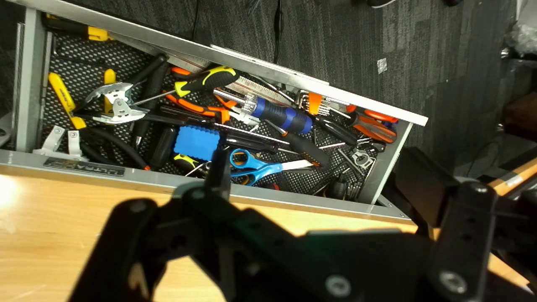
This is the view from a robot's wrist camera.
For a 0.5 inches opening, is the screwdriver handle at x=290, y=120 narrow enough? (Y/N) N
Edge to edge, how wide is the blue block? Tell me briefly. 2.2 inches wide.
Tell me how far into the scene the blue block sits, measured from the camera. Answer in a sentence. The depth is 17.2 inches.
